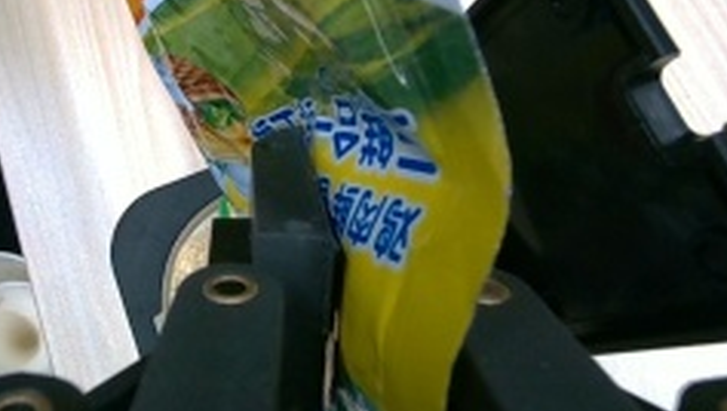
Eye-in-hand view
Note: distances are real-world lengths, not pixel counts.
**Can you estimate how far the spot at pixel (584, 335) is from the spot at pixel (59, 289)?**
18.5 cm or so.

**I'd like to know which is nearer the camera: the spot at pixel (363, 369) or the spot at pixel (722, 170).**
The closer one is the spot at pixel (363, 369).

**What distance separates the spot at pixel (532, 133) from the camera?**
It's 14.0 cm away.

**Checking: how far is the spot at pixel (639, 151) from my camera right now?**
Estimated at 11.8 cm.

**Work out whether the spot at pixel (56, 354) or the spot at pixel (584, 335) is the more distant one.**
Farther: the spot at pixel (56, 354)

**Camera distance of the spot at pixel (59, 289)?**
Somewhere near 24.1 cm.

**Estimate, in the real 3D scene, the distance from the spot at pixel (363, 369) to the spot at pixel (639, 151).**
It comes to 6.4 cm.

